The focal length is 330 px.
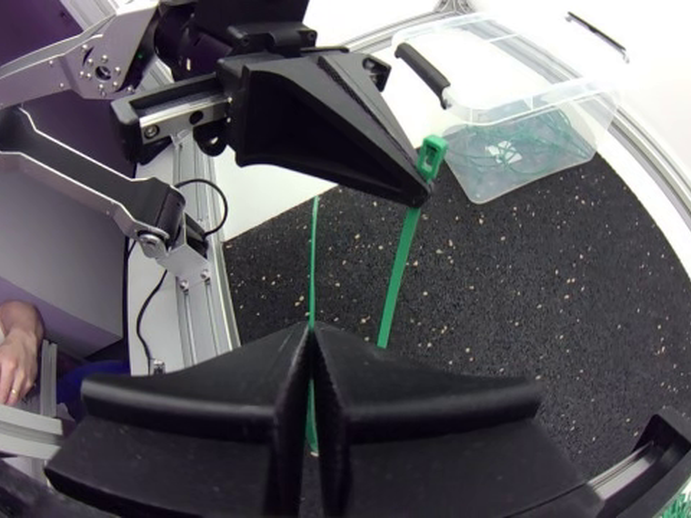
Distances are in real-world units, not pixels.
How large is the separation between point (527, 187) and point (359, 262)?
0.823ft

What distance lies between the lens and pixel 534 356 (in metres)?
0.299

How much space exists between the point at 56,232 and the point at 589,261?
1.771 metres

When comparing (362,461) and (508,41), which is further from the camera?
(508,41)

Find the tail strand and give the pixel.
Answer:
(313, 265)

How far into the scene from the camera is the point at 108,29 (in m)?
0.129

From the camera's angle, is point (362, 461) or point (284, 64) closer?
point (362, 461)

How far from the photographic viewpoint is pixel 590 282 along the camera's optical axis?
0.309 metres

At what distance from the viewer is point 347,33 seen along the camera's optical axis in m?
0.627

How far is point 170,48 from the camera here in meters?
0.147

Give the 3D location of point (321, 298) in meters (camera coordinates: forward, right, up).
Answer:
(0.398, -0.029, -0.048)

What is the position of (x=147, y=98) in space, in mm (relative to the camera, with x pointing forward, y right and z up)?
(99, -76, 62)

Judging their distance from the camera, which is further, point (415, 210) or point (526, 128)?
point (526, 128)

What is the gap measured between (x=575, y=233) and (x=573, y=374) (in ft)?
0.567

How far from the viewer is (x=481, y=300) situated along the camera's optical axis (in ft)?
1.129

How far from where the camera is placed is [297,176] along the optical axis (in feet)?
1.687

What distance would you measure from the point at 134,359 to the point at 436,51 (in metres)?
0.644

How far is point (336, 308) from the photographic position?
15.26 inches
